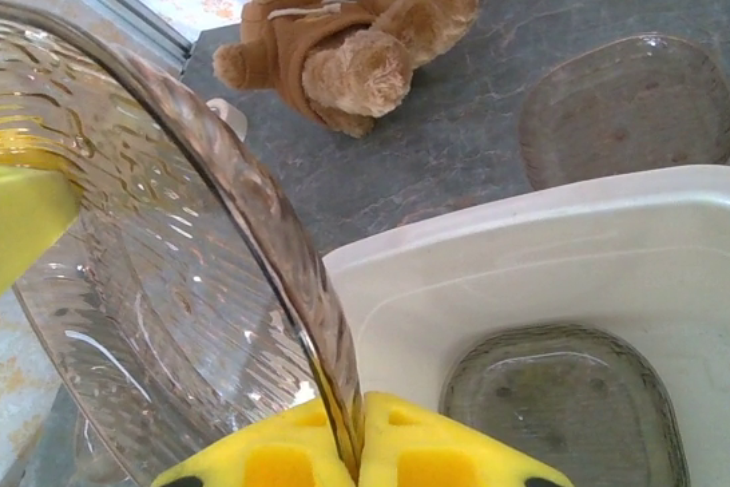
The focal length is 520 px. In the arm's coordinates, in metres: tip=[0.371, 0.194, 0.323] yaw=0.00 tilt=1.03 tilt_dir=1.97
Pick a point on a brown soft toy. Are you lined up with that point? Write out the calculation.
Brown soft toy: at (340, 59)
Spot straight below the gripper: (625, 460)
Error right in the picture ≈ -0.129 m
Error up in the picture ≈ 0.285 m
Picture right, in the arm's axes = (cos(yaw), sin(yaw)) = (cos(0.00), sin(0.00)) = (1.000, 0.000)
Picture up, in the arm's axes = (-sin(yaw), cos(yaw)) = (0.000, 1.000)
Move = error right · picture right + error up · picture up = -0.129 · (1.000, 0.000) + 0.285 · (0.000, 1.000) = (-0.129, 0.285) m
Goal = tip + move = (0.371, 0.194) + (-0.129, 0.285) = (0.242, 0.479) m
Length of the move = √((-0.129)² + 0.285²) = 0.313 m
Lined up (within 0.02 m)? 0.313 ≥ 0.02, so no
